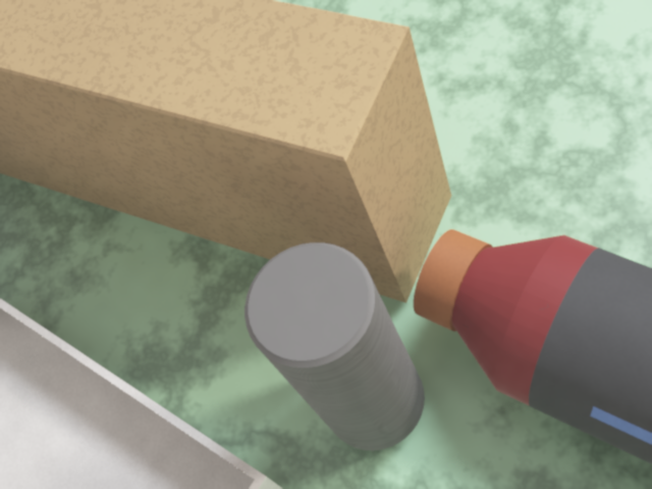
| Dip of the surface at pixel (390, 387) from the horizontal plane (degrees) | 90 |
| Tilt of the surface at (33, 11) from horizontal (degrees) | 0 |
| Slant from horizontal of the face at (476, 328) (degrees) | 58 |
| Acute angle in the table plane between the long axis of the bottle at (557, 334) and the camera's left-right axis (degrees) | 31 |
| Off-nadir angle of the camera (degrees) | 30 |
